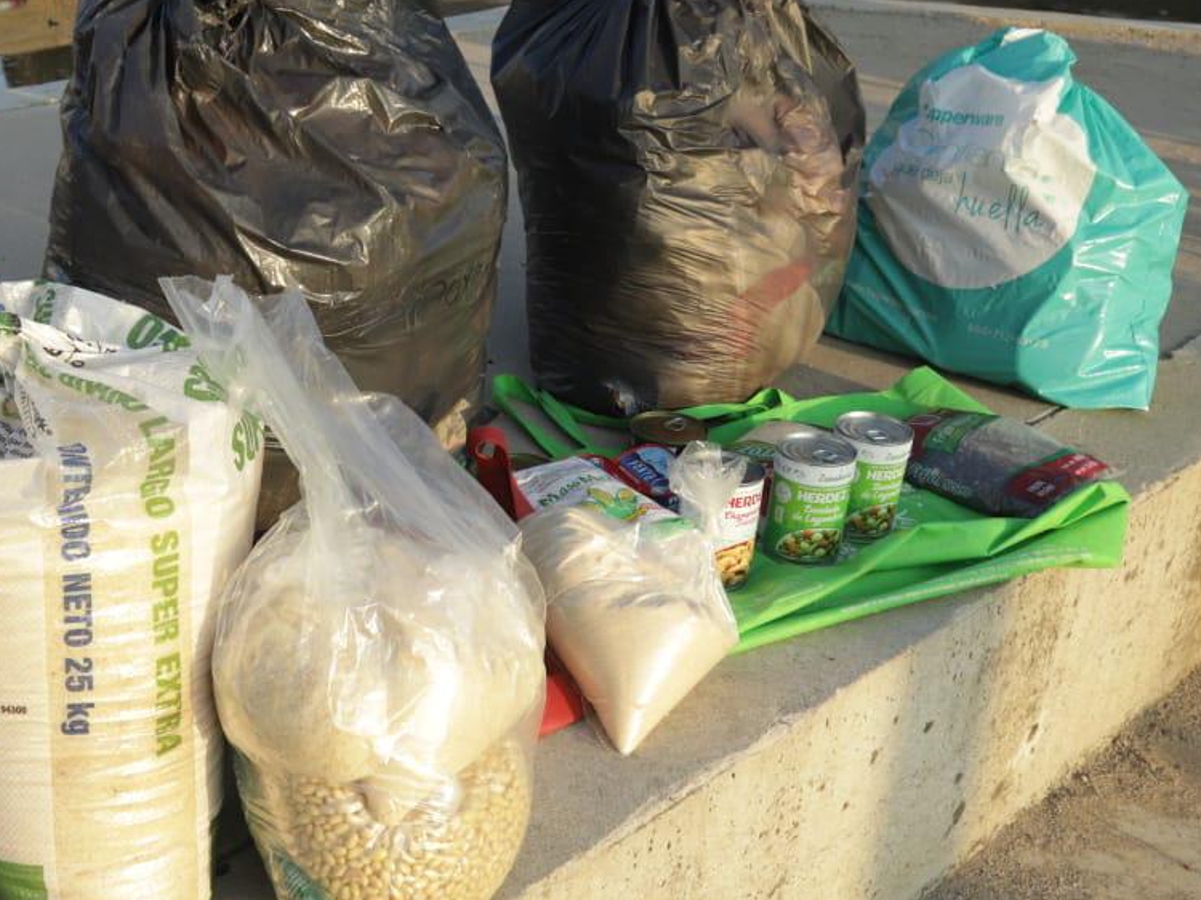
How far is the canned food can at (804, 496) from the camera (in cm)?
221.9
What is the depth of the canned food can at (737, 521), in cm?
211.5
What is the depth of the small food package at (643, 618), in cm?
188.7
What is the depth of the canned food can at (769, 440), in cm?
235.5
